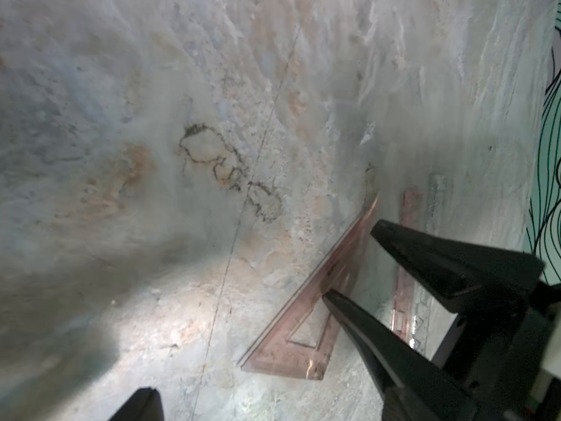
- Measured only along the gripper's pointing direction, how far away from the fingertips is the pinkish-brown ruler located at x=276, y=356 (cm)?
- 5.5 cm
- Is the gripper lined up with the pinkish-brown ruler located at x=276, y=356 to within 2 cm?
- no
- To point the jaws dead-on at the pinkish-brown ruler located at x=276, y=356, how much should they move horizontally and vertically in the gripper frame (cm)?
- 0.2 cm right / 4.2 cm down
